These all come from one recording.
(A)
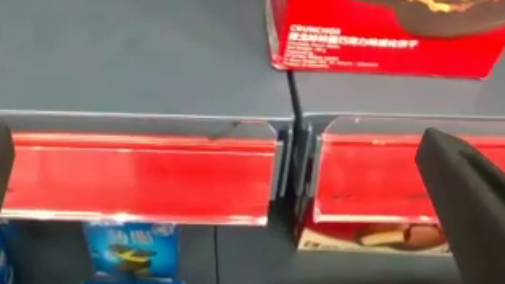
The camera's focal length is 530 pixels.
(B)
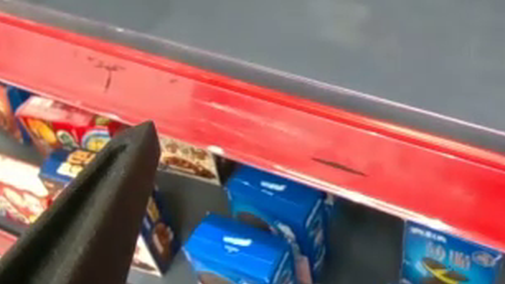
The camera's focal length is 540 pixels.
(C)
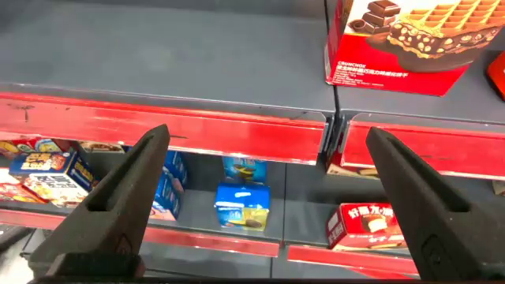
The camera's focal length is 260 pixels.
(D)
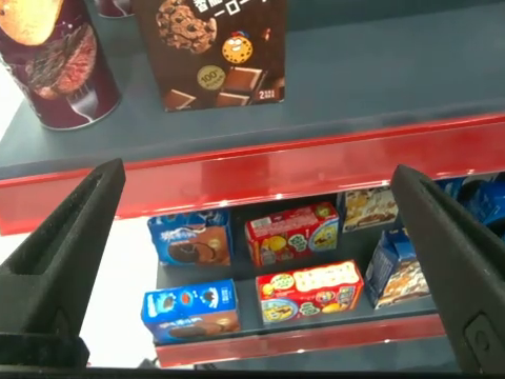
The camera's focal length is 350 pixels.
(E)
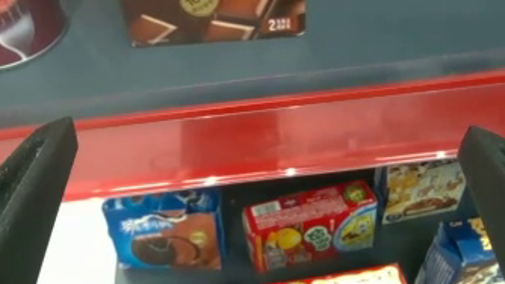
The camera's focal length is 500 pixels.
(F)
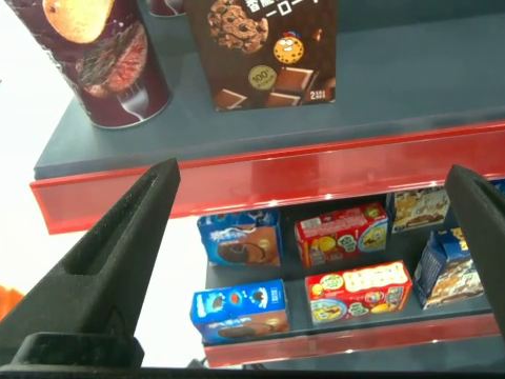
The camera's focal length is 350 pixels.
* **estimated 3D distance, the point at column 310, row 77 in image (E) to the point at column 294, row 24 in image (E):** 3.0 cm
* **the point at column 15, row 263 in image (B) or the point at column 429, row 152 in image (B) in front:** The point at column 15, row 263 in image (B)
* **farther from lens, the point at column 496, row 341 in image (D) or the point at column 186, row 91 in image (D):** The point at column 186, row 91 in image (D)
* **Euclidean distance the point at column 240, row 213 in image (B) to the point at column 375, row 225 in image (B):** 19.4 cm
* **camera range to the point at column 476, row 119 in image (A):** 24.9 cm
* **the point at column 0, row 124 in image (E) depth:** 22.4 cm
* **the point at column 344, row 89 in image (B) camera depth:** 24.8 cm
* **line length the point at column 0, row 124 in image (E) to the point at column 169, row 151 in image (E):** 8.0 cm
